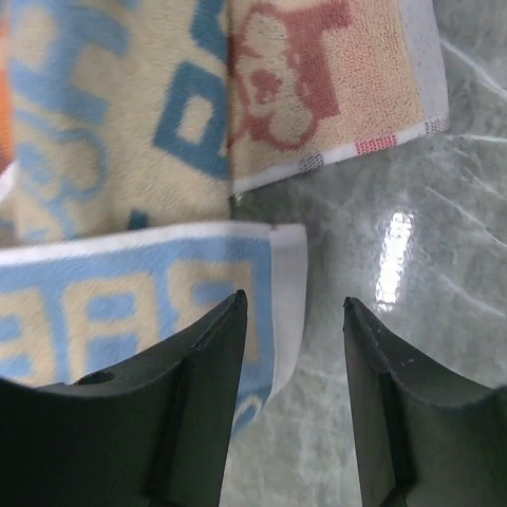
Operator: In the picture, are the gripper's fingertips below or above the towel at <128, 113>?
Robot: Below
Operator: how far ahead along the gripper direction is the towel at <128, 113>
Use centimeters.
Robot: 5.5
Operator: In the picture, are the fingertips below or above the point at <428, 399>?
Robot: Above
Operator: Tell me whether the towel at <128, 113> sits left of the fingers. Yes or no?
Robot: Yes
